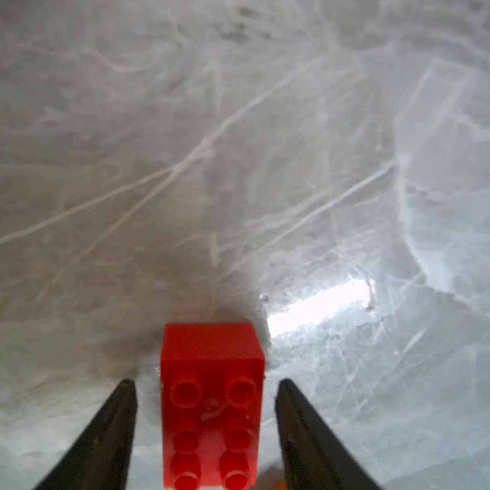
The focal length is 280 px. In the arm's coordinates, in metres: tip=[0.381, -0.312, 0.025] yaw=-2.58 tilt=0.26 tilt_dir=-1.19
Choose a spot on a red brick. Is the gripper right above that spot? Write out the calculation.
Red brick: pixel (212, 406)
Where the gripper would land: (205, 398)
Error right in the picture ~ 0.002 m
Error up in the picture ~ 0.005 m (as if seen from straight overhead; perspective puts the point's pixel below the landing spot)
Picture right, in the arm's axes = (cos(yaw), sin(yaw)) = (cos(-2.58), sin(-2.58)) = (-0.846, -0.533)
Picture up, in the arm's axes = (-sin(yaw), cos(yaw)) = (0.533, -0.846)
Move = error right * picture right + error up * picture up = 0.002 * (-0.846, -0.533) + 0.005 * (0.533, -0.846) = (0.001, -0.005) m
Target = tip + move = (0.381, -0.312) + (0.001, -0.005) = (0.382, -0.317) m
Distance to move = sqrt(0.001**2 + (-0.005)**2) = 0.005 m
Lined up (within 0.02 m)? 0.005 < 0.02, so yes
